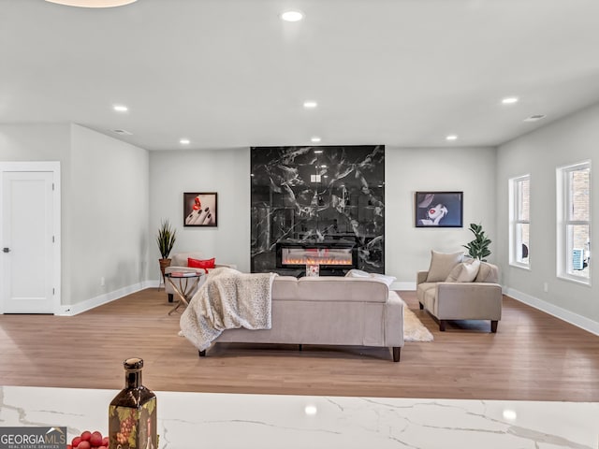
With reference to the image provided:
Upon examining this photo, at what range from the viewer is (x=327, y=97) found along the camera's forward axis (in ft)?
15.8

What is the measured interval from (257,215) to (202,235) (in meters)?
1.24

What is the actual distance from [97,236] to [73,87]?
9.26 feet

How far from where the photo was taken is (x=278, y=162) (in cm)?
800

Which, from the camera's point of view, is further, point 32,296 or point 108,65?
point 32,296

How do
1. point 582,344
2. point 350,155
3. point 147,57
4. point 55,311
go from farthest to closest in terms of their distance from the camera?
point 350,155, point 55,311, point 582,344, point 147,57

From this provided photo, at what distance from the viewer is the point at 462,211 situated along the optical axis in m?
7.98

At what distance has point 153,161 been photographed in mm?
8484

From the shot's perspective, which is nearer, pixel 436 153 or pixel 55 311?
pixel 55 311

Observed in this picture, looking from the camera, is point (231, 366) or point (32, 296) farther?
point (32, 296)

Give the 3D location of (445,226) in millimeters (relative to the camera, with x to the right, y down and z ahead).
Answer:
(2746, 44, 7980)

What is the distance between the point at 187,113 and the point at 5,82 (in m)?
1.98

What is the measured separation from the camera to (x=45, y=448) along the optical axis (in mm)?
718

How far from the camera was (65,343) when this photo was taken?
4488 millimetres

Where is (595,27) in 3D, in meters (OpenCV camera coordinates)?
(2.15, -1.43, 3.08)

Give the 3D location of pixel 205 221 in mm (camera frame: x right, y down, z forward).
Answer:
(-1859, -65, 8359)

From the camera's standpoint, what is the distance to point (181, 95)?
4766 millimetres

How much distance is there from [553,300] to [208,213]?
19.8 ft

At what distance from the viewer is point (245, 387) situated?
3266 millimetres

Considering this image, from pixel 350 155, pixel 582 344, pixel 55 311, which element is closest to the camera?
pixel 582 344

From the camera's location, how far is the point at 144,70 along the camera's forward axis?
3.95 m

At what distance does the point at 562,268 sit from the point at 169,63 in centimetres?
556

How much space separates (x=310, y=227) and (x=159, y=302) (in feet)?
9.74
